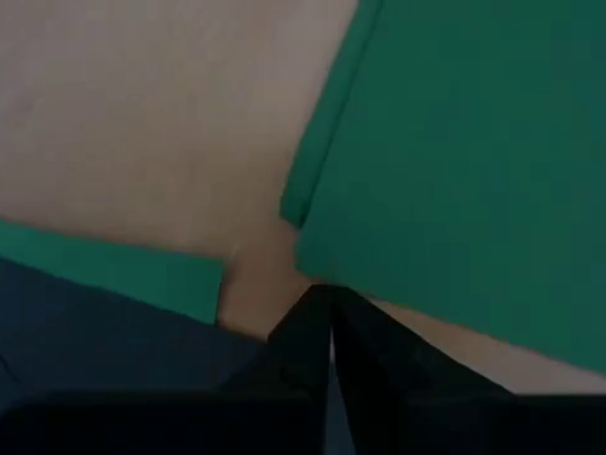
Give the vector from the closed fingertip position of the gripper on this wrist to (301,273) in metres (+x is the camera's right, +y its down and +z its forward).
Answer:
(-0.007, -0.008, 0.002)

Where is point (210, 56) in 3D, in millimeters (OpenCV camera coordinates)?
(-24, -44, 104)

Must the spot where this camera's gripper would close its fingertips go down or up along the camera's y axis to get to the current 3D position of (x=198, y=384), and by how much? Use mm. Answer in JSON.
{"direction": "down", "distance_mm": 22}

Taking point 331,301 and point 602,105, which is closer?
point 331,301

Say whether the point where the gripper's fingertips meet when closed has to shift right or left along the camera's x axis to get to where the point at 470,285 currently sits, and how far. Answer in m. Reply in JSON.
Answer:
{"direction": "right", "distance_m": 0.040}

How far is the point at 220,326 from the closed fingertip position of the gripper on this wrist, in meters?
0.030

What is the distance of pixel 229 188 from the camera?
4.22 inches

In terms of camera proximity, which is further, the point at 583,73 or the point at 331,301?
the point at 583,73

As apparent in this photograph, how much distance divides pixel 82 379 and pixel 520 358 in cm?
12.3

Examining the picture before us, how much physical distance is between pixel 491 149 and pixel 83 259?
0.112m

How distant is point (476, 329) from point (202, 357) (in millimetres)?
77

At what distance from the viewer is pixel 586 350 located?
0.392 ft

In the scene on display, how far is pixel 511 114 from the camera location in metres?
0.112

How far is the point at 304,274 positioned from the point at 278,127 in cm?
4.0

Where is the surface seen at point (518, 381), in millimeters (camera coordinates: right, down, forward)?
(64, 45, 121)

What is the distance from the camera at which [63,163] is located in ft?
0.334

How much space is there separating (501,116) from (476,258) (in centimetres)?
3.9

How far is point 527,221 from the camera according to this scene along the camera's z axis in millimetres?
114

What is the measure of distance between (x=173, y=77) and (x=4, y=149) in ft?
0.152

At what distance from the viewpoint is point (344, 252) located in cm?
11.1

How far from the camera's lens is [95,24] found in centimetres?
10.0

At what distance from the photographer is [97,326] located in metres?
0.106

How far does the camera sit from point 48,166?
0.333 feet

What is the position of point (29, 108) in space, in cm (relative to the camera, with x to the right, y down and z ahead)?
(-6.9, -3.0, 10.0)
